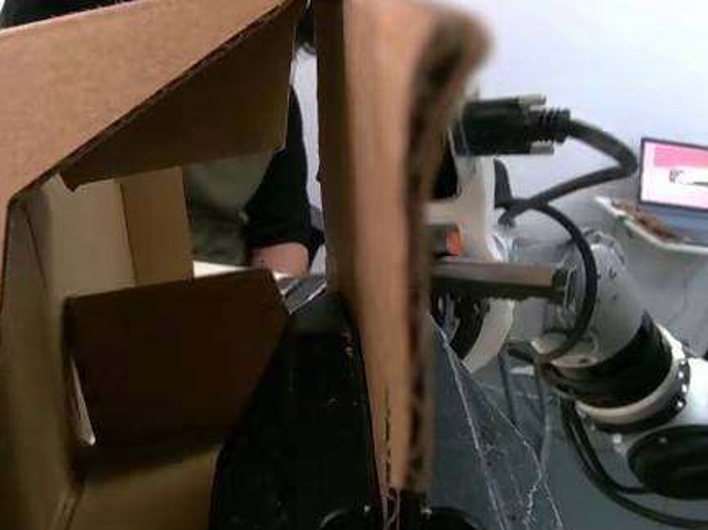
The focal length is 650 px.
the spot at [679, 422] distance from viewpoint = 383 mm.
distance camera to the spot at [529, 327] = 371 mm.
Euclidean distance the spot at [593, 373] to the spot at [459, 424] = 334 mm.
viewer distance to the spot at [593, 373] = 376 mm.
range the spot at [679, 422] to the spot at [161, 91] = 398 mm.
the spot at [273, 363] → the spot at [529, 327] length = 319 mm.
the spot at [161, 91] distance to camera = 56 mm.
